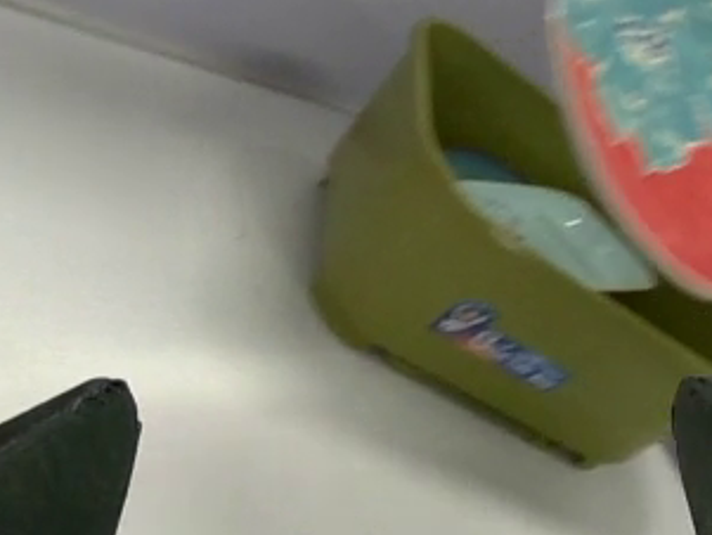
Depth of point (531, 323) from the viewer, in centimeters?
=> Point (531, 323) lies at roughly 65.2 cm from the camera.
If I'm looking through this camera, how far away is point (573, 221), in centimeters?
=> The camera sees point (573, 221) at a depth of 84.0 cm.
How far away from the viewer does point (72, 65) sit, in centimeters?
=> Point (72, 65) has a depth from the camera of 70.3 cm.
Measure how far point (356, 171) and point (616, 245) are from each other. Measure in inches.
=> Between point (356, 171) and point (616, 245), the distance is 10.9 in.
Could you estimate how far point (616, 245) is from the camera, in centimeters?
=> Point (616, 245) has a depth from the camera of 83.5 cm.
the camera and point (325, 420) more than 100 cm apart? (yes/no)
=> No
